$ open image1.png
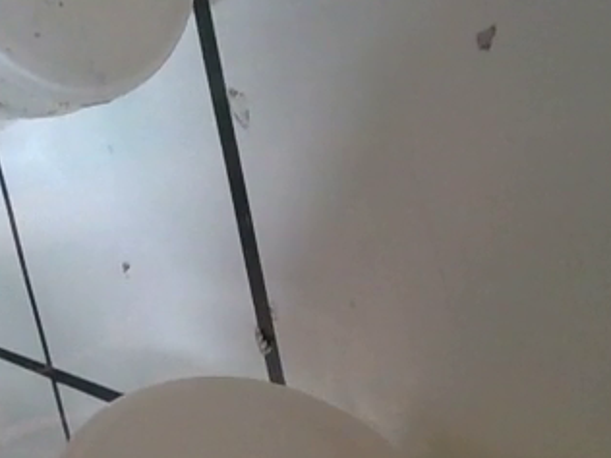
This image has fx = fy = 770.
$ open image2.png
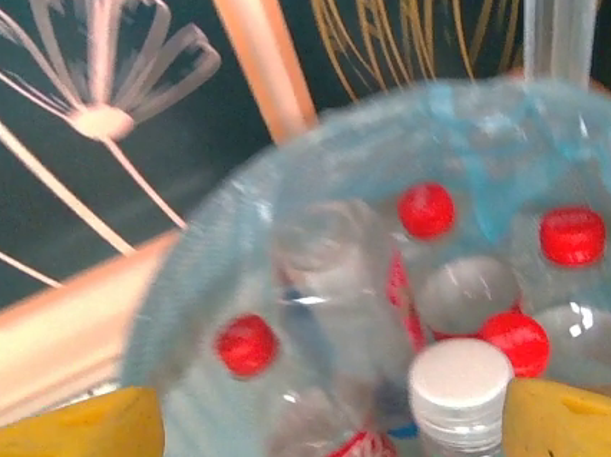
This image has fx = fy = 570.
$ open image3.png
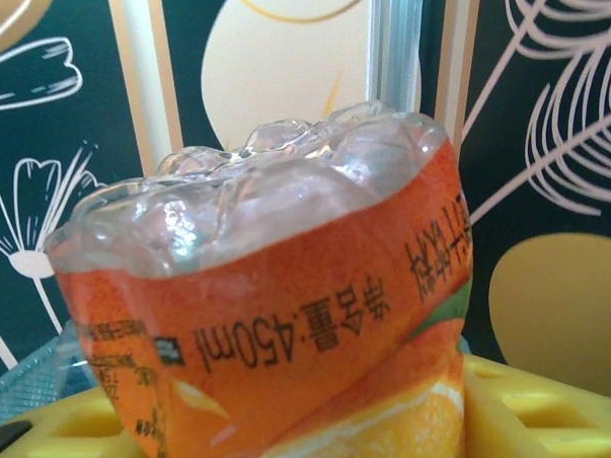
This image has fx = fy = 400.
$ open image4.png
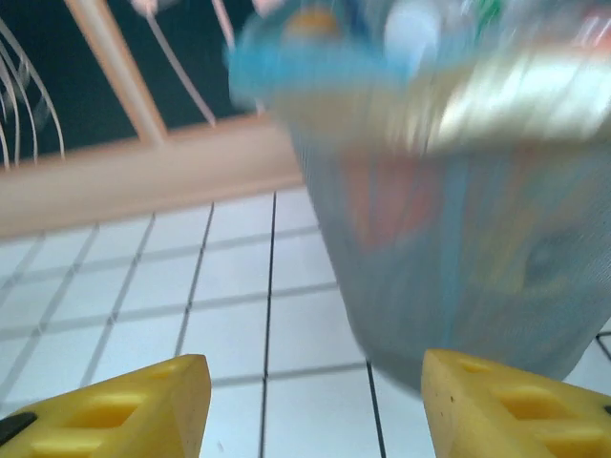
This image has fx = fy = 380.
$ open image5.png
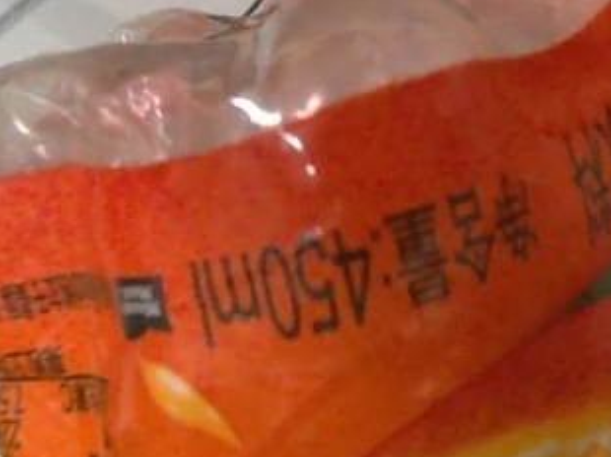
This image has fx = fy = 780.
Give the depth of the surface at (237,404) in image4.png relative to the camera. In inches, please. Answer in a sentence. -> The depth is 13.7 inches.
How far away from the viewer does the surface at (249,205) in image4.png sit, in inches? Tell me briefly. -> About 22.6 inches.
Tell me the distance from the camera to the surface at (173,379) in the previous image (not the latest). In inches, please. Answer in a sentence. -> That's 3.0 inches.
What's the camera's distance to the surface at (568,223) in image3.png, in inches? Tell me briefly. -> 12.0 inches.
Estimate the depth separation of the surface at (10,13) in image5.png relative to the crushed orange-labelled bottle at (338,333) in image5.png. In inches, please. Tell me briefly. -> Close to 15.5 inches.
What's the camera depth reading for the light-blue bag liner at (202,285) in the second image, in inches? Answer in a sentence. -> It's about 11.0 inches away.
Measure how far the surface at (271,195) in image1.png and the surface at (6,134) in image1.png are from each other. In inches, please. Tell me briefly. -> Approximately 3.8 inches.
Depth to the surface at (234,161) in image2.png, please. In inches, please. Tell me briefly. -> 19.6 inches.
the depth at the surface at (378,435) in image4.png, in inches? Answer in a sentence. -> I'd estimate 12.0 inches.
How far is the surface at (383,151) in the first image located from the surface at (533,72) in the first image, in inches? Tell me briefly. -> About 0.8 inches apart.
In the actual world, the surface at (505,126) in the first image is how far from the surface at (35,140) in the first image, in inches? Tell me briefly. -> About 4.6 inches, straight-line.
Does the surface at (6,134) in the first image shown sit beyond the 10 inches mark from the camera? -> no
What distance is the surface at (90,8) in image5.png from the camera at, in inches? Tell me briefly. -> 18.1 inches.
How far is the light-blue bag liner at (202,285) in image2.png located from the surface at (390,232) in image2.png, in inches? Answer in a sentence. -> That's roughly 4.5 inches.
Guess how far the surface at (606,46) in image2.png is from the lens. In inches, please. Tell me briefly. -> Around 18.5 inches.
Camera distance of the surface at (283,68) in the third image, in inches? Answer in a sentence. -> The surface at (283,68) in the third image sits about 16.3 inches away.
